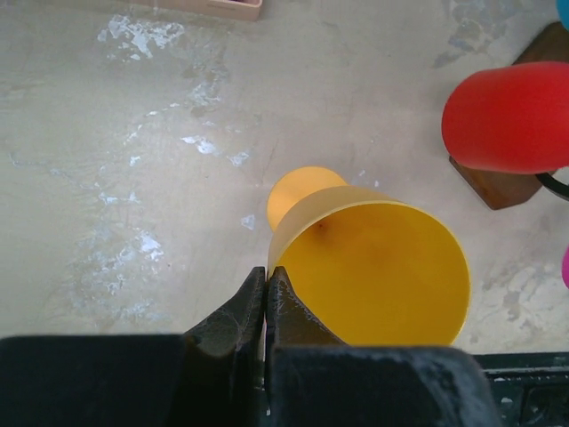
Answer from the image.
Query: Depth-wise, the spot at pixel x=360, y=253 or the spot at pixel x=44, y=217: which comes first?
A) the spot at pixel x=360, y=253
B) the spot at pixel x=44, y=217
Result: A) the spot at pixel x=360, y=253
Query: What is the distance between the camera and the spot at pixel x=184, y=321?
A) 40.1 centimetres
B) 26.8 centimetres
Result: A) 40.1 centimetres
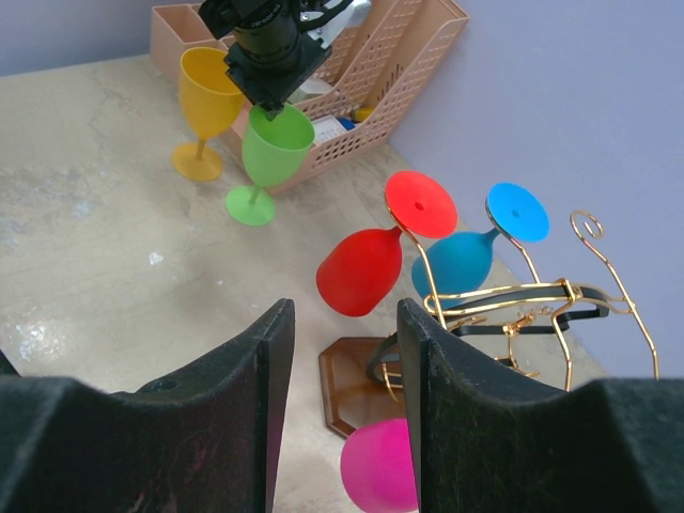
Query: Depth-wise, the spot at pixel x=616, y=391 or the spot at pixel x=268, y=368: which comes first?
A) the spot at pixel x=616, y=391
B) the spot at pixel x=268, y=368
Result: A) the spot at pixel x=616, y=391
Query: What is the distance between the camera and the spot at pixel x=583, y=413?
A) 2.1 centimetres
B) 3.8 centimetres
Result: B) 3.8 centimetres
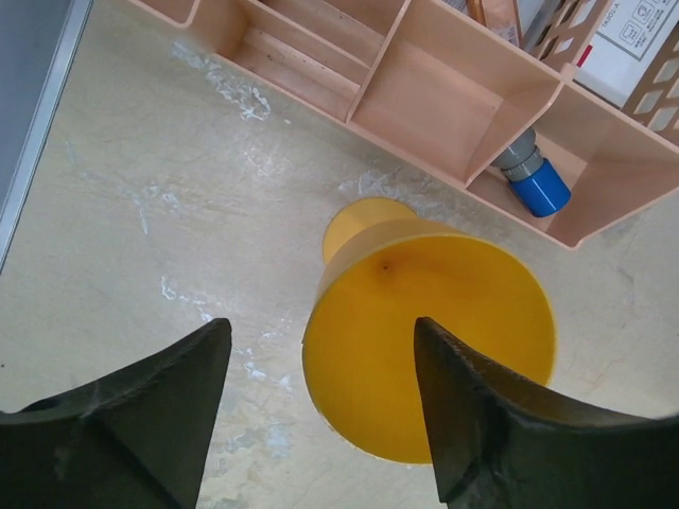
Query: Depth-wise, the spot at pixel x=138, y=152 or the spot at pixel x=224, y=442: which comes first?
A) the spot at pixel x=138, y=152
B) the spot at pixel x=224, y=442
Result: A) the spot at pixel x=138, y=152
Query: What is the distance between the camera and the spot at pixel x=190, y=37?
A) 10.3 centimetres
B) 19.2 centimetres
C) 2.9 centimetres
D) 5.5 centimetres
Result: B) 19.2 centimetres
